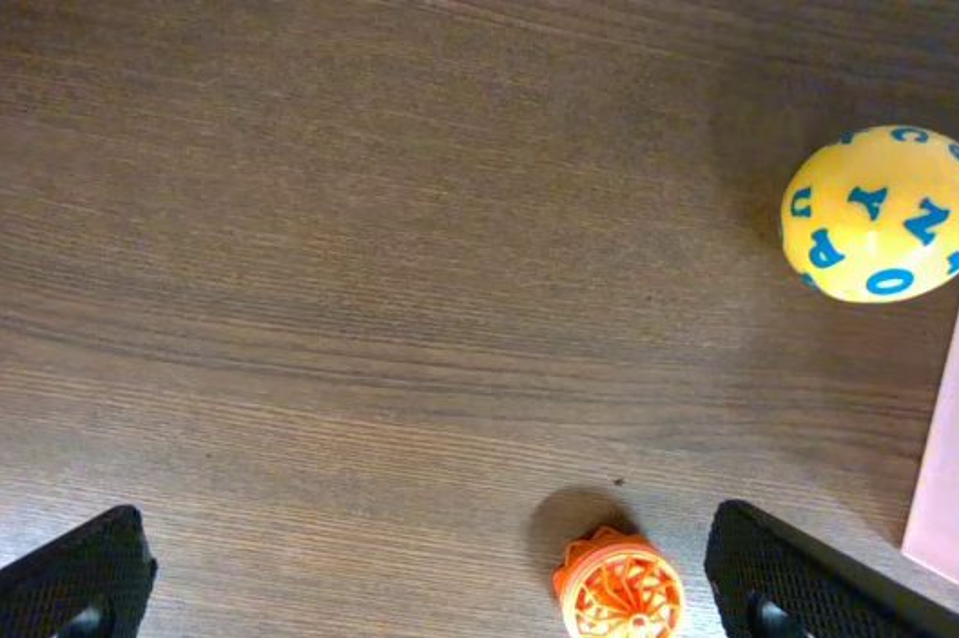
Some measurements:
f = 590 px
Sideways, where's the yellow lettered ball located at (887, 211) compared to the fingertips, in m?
0.156 m right.
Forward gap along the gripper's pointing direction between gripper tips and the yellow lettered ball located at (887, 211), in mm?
Approx. 127 mm.
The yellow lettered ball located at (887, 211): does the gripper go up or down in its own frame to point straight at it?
Up.
